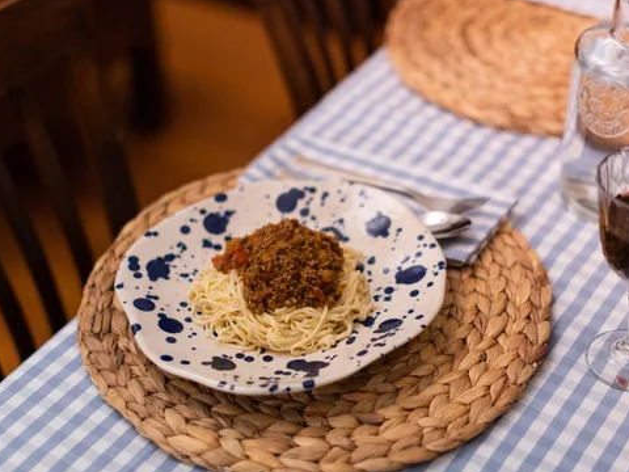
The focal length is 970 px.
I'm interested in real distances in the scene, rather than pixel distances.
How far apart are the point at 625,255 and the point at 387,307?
24 cm

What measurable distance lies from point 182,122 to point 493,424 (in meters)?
2.12

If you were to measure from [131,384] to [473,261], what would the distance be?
400 mm

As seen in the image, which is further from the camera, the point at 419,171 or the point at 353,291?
the point at 419,171

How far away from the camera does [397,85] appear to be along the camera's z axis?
1.42 m

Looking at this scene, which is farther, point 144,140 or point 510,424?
point 144,140

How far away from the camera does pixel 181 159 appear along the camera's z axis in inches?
108

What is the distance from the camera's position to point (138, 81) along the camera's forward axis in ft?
9.22

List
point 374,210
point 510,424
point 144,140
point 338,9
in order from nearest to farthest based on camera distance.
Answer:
point 510,424 → point 374,210 → point 338,9 → point 144,140

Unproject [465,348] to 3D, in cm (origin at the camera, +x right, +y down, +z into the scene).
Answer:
(15, 11, 97)

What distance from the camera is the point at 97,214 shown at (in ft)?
8.40

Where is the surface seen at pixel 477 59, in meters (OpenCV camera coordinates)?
(0.24, -0.26, 1.41)

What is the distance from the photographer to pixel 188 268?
3.50 ft

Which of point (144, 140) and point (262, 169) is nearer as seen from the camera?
point (262, 169)

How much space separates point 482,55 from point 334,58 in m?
1.63

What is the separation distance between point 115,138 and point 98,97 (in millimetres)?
71

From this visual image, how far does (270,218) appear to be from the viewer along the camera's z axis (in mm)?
1129

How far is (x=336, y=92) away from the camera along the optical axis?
1.42 meters

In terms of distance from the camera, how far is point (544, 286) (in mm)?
1049

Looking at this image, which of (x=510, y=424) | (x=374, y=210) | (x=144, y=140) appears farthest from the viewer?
(x=144, y=140)

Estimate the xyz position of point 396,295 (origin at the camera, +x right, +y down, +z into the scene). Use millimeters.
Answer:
(85, 62, 1007)

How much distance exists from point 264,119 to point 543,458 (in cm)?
209

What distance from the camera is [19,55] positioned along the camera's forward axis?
1236 mm
